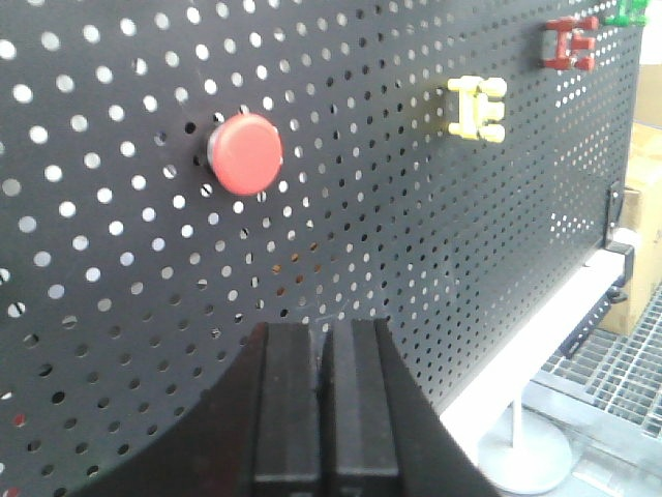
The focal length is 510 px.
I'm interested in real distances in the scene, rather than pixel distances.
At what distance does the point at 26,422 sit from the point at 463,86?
1.077ft

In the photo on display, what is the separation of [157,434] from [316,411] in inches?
8.69

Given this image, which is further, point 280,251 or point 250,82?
point 280,251

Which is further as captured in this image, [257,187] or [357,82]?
[357,82]

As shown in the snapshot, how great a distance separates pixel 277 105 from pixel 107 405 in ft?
0.574

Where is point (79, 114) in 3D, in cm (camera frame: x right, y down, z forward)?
(-9.8, -4.6, 21.0)

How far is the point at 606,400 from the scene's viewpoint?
1315mm

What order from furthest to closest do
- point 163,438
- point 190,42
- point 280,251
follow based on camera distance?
point 280,251
point 190,42
point 163,438

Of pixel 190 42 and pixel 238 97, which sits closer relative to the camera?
pixel 190 42

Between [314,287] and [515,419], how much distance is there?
1247mm

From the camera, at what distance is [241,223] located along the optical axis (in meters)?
0.279

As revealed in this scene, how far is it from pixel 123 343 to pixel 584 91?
540mm

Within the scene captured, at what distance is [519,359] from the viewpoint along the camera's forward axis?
0.566 metres

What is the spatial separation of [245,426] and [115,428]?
21.3cm

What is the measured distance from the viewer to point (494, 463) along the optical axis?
53.09 inches

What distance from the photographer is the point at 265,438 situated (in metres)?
0.073

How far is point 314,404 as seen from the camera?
8.1 centimetres

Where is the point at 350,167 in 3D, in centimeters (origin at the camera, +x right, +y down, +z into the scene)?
(2.0, -3.8, 33.1)

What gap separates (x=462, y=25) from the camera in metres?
0.383

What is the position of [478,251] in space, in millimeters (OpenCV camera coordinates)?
(147, 23, 472)

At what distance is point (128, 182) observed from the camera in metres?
0.231

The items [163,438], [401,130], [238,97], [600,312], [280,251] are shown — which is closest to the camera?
[163,438]

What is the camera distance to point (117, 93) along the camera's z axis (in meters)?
0.219
